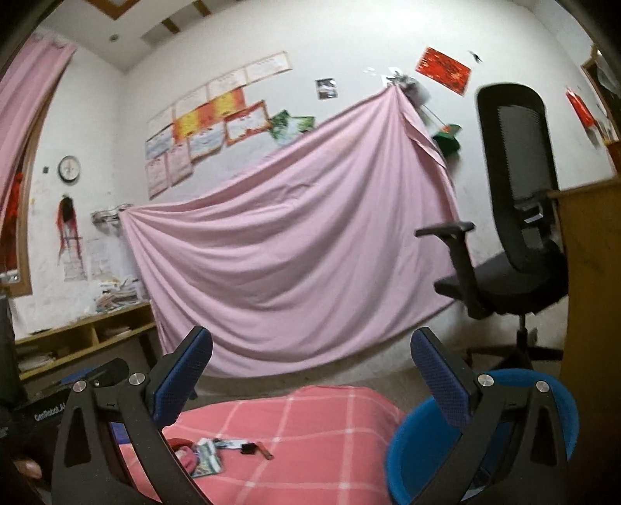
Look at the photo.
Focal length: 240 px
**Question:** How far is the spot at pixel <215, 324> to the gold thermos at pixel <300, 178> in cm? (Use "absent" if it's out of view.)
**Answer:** absent

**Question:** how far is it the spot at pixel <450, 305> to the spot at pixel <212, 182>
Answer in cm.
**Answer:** 139.1 cm

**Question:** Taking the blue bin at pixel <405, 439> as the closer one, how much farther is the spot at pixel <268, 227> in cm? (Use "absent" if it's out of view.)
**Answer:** 85.0 cm

